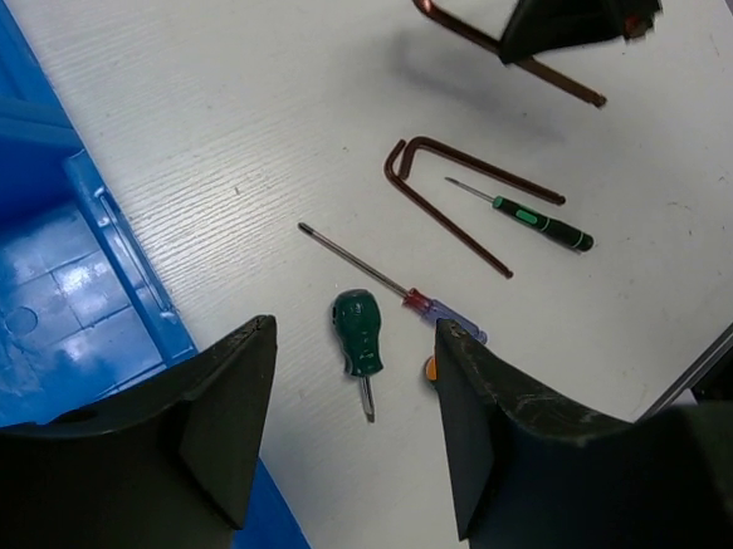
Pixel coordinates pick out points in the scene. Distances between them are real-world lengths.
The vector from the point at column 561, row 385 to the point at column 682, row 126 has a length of 0.32 m.
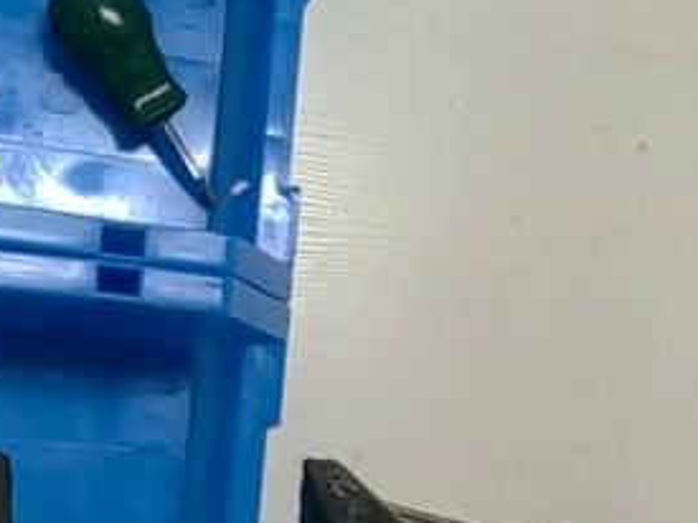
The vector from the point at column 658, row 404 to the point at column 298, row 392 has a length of 0.16 m.
